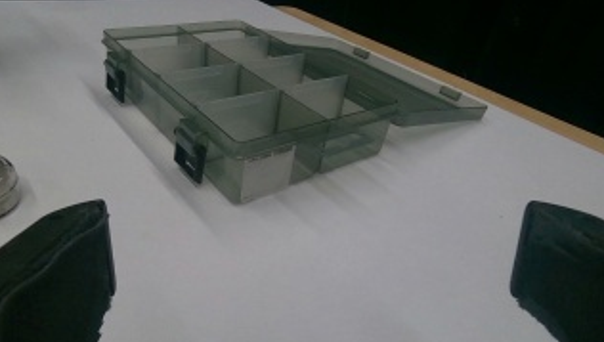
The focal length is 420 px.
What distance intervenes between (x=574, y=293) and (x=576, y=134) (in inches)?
16.14

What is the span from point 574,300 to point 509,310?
0.491 feet

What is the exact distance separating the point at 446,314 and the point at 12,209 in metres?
0.219

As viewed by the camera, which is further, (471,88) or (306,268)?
(471,88)

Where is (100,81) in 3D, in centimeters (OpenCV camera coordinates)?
(-16.9, -7.5, 33.9)

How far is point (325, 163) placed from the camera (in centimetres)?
26.9

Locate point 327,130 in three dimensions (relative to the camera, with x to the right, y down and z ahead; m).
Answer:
(0.014, -0.023, 0.244)

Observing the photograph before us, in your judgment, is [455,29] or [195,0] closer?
[195,0]

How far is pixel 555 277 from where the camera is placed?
2.90 inches

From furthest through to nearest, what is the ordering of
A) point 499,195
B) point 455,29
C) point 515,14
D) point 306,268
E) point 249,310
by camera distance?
point 455,29, point 515,14, point 499,195, point 306,268, point 249,310

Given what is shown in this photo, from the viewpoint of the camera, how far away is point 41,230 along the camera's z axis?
2.77 inches

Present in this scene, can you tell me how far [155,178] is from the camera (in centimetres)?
24.2

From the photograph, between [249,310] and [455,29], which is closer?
[249,310]

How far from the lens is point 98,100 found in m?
0.310

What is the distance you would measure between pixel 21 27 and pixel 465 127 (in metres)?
0.444

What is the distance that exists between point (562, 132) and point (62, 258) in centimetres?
45.2

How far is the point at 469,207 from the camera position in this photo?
0.271 meters

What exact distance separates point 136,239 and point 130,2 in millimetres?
452

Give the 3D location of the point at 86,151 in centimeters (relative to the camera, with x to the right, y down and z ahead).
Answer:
(-13.5, -1.2, 25.3)

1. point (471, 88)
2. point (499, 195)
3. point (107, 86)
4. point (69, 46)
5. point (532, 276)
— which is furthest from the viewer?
point (471, 88)

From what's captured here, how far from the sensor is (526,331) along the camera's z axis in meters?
0.193

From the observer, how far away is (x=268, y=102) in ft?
0.880

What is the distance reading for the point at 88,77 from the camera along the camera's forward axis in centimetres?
34.0
